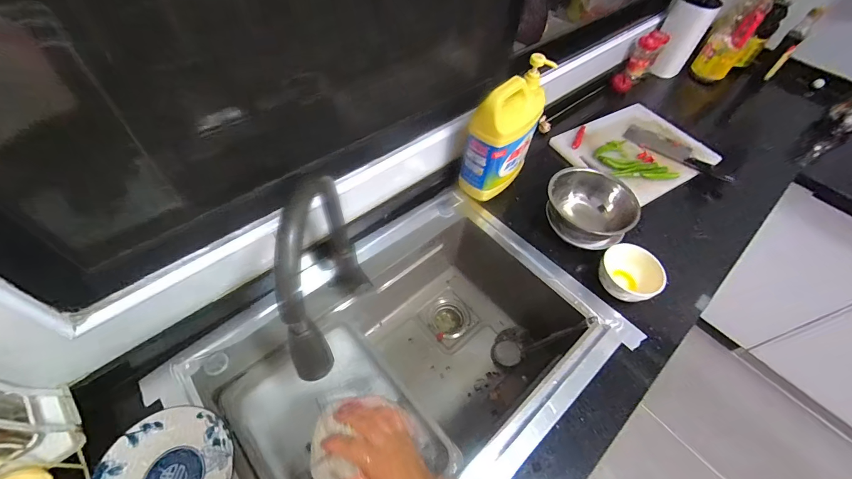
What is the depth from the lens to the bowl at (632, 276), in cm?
73.3
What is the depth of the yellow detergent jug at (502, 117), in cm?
78.5
